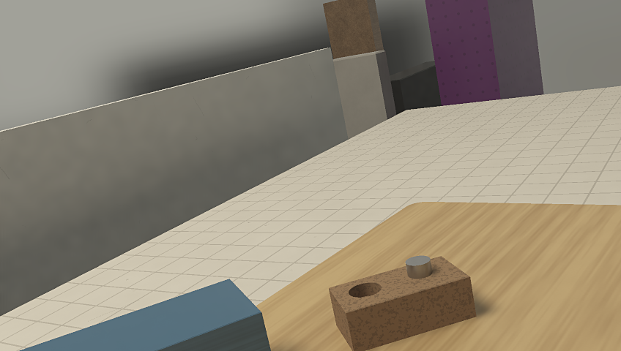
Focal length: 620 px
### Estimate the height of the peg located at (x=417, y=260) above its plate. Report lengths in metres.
Approx. 0.009 meters.

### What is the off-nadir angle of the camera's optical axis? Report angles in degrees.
Approx. 77°.

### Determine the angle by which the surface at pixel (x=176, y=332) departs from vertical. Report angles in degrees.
Approx. 90°.

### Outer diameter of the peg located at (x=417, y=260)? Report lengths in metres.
Approx. 0.015 meters.

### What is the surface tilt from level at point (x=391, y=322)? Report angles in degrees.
Approx. 90°.

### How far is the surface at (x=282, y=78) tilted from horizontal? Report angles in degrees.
Approx. 90°.

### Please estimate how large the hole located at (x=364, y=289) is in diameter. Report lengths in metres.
Approx. 0.020 meters.

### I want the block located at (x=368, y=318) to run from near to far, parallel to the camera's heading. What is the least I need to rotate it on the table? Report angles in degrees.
Approx. 80°.

